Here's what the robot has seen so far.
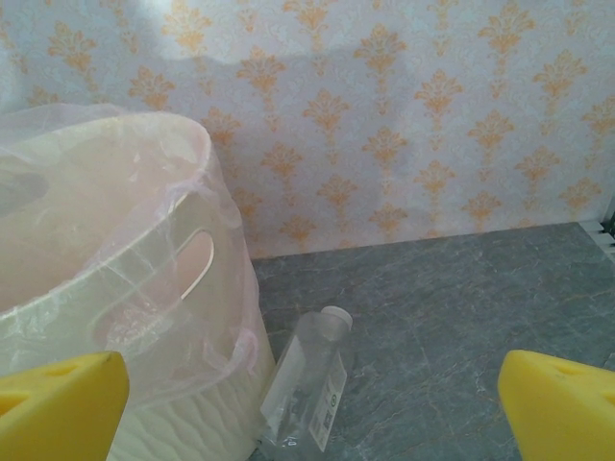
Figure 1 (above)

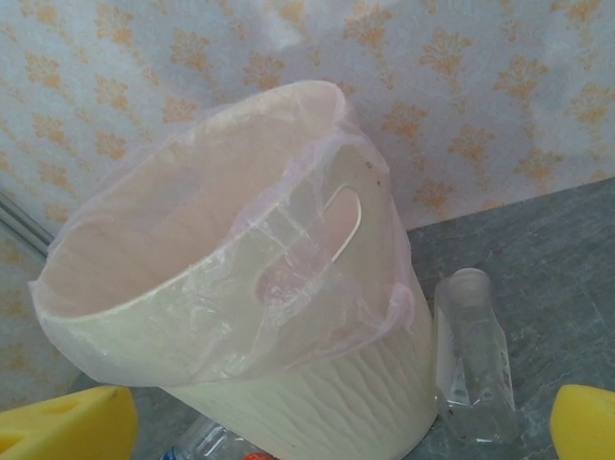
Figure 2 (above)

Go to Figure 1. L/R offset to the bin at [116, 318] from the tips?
For the bin at [116, 318]: 10.2 centimeters to the left.

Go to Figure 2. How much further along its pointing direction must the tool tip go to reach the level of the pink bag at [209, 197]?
Roughly 35.6 centimeters ahead of the tips.

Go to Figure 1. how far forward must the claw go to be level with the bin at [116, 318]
8.6 centimeters forward.

